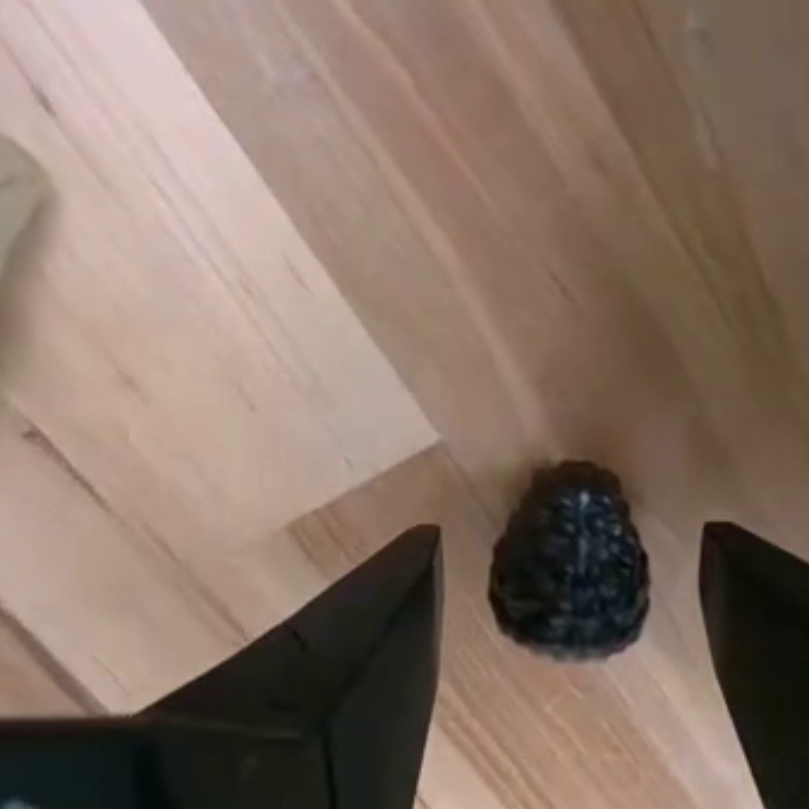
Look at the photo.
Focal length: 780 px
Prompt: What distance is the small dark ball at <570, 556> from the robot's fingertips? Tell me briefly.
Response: The distance from the fingertips to the small dark ball at <570, 556> is 0.2 centimeters.

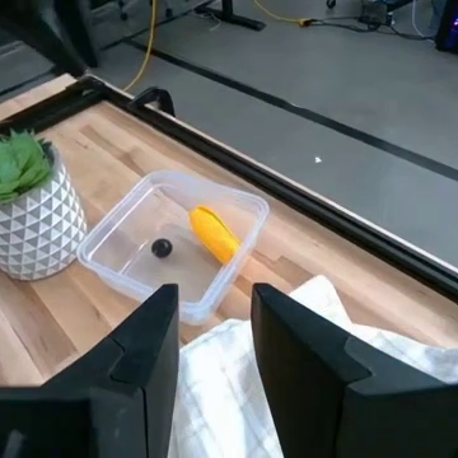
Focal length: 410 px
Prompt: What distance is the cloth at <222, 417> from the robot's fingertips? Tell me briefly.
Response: The distance from the fingertips to the cloth at <222, 417> is 26.9 centimeters.

